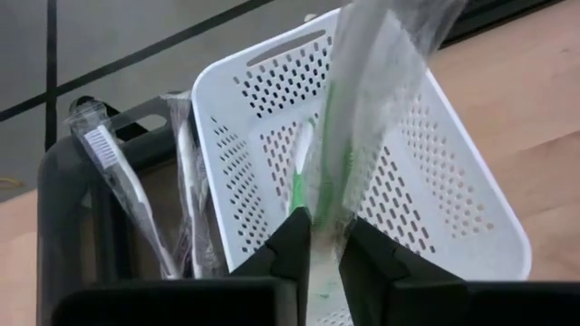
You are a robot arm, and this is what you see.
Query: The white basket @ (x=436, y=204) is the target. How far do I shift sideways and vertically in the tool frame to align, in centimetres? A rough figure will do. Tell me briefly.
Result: Move 10 centimetres right and 4 centimetres down.
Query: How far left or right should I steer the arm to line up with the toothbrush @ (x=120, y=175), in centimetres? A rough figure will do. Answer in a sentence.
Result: Relative to the jaws, the side-to-side position of the toothbrush @ (x=120, y=175) is 14 centimetres left.
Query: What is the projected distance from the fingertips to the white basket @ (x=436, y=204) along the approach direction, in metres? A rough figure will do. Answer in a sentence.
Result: The along-axis distance from the fingertips to the white basket @ (x=436, y=204) works out to 0.10 metres.
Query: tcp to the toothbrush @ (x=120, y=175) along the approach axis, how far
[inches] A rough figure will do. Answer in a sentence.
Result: The remaining forward travel before the fingers are even with the toothbrush @ (x=120, y=175) is 4 inches.
